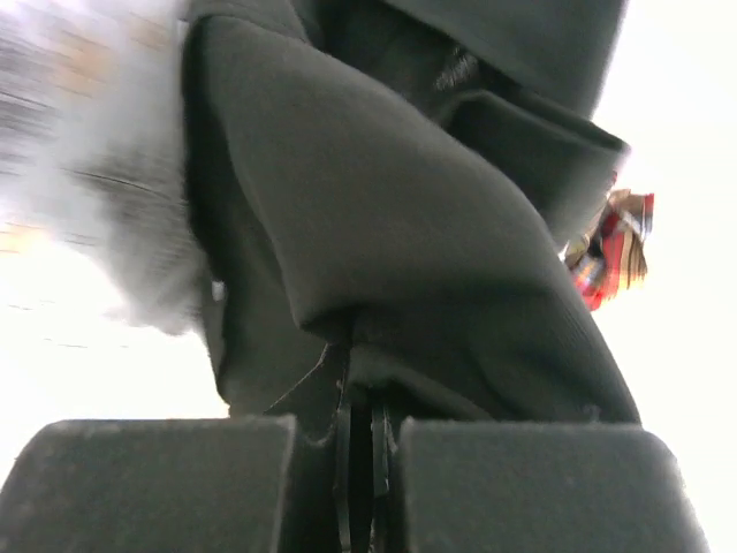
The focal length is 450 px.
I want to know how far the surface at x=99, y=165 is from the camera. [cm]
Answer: 15.2 cm.
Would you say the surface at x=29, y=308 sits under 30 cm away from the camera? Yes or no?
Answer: Yes.
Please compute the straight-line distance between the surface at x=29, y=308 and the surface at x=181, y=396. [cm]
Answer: 11.8 cm.
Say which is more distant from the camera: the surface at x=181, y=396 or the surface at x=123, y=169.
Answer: The surface at x=181, y=396.
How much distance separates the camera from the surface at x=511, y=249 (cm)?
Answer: 10.4 cm.
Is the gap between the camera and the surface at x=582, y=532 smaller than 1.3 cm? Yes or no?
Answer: No.
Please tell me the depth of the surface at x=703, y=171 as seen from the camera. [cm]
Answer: 49.9 cm.
